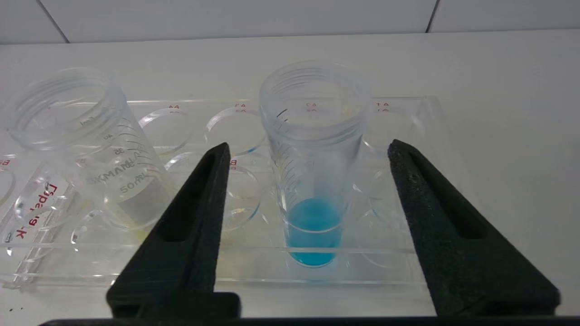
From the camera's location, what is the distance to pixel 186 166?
224mm

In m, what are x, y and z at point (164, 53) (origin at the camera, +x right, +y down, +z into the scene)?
(-0.132, -0.116, 0.312)

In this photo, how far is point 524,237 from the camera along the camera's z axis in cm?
18.1

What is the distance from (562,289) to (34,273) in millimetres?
310

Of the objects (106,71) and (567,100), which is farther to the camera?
(106,71)

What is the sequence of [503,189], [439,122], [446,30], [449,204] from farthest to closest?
[446,30]
[439,122]
[503,189]
[449,204]

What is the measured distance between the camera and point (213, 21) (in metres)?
0.309

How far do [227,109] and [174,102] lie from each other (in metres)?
0.052

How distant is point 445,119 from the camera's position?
0.240 metres

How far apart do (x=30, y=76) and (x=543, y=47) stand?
520 millimetres

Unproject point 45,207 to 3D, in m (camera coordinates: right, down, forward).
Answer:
(-0.174, 0.034, 0.209)

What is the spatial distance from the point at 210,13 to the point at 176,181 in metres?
0.190

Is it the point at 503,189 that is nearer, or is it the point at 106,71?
the point at 503,189

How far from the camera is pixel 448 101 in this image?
0.825 feet

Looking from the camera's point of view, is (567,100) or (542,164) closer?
(542,164)

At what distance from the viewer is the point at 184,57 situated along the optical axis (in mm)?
306

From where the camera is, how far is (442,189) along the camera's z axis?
3.55 inches

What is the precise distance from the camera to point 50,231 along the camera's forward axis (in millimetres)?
196

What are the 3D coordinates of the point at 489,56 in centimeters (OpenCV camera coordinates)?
(19.9, -10.3, 28.5)

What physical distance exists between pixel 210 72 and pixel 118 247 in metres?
0.181

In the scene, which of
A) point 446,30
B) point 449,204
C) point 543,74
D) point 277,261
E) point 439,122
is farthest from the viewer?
point 446,30

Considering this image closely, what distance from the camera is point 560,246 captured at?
176 mm

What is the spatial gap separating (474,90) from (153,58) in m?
0.316
